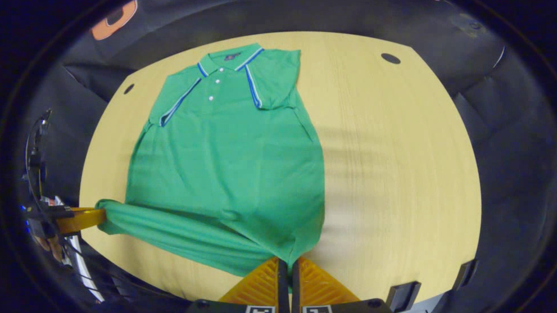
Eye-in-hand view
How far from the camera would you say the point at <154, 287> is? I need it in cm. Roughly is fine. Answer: about 18 centimeters
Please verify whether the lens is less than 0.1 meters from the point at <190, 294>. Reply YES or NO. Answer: NO
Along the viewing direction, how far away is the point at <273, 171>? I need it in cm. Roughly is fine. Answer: about 23 centimeters
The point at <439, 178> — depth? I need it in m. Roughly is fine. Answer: about 0.19 meters
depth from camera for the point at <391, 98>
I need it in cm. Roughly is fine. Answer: about 27 centimeters
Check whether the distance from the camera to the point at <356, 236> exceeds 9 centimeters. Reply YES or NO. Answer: YES
